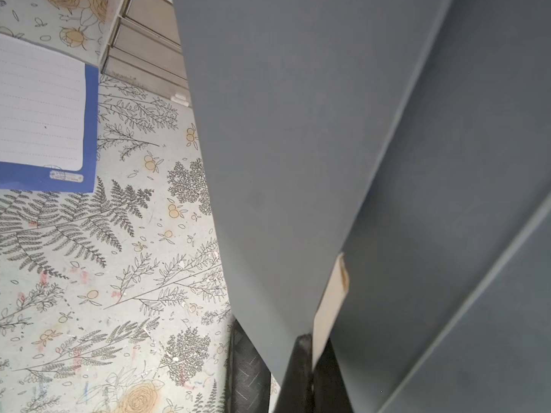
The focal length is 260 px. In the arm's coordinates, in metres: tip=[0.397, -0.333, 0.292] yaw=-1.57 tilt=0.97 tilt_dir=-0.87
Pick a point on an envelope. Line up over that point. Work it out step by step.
Envelope: pixel (330, 304)
Going straight down, the gripper lands at: (120, 267)
Offset right in the image ≈ -0.014 m, after correcting for the viewing angle (in raw pixels, the point is right of the landing spot)
Offset up in the image ≈ 0.020 m, after correcting for the viewing angle (in raw pixels, the point is below the landing spot)
Image right, in the arm's axes = (cos(yaw), sin(yaw)) = (cos(-1.57), sin(-1.57)) = (0.001, -1.000)
Image up, in the arm's axes = (-sin(yaw), cos(yaw)) = (1.000, 0.001)
Move = offset right × image right + offset up × image up = -0.014 × (0.001, -1.000) + 0.020 × (1.000, 0.001) = (0.020, 0.014) m
New position = tip + move = (0.397, -0.333) + (0.020, 0.014) = (0.417, -0.319) m
Length of the move = √(0.020² + 0.014²) = 0.024 m
Lined up already (within 0.02 m)? 0.024 ≥ 0.02, so no
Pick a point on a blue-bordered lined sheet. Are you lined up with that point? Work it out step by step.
Blue-bordered lined sheet: pixel (15, 105)
Going straight down, the gripper lands at: (120, 267)
Offset right in the image ≈ -0.086 m
Offset up in the image ≈ 0.143 m
Image right, in the arm's axes = (cos(yaw), sin(yaw)) = (cos(-1.57), sin(-1.57)) = (0.001, -1.000)
Image up, in the arm's axes = (-sin(yaw), cos(yaw)) = (1.000, 0.001)
Move = offset right × image right + offset up × image up = -0.086 × (0.001, -1.000) + 0.143 × (1.000, 0.001) = (0.143, 0.086) m
New position = tip + move = (0.397, -0.333) + (0.143, 0.086) = (0.540, -0.247) m
Length of the move = √(0.143² + 0.086²) = 0.167 m
Lined up (within 0.02 m)? 0.167 ≥ 0.02, so no
